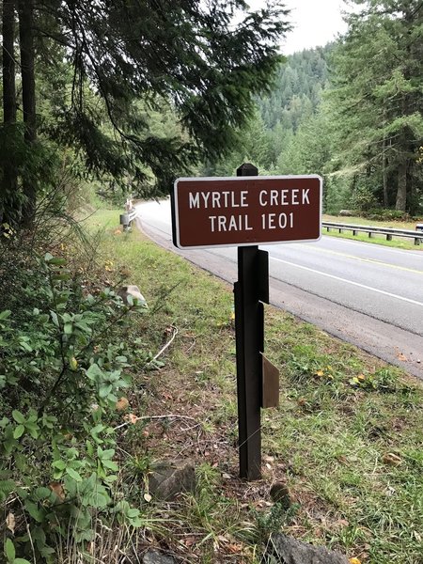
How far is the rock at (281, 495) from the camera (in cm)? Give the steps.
Opposite edges: (282, 483), (282, 507)
Actual size ~ 15.1 cm
Size in the image = 507 - 483 = 24 px
Focal length ~ 420 px
Depth = focal length * actual size / size in the image = 420 * 15.1 / 24 = 264.2 cm
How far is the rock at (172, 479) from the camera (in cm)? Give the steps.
Opposite edges: (148, 481), (196, 481)
Actual size ~ 28.2 cm
Size in the image = 196 - 148 = 48 px
Depth = focal length * actual size / size in the image = 420 * 28.2 / 48 = 246.8 cm
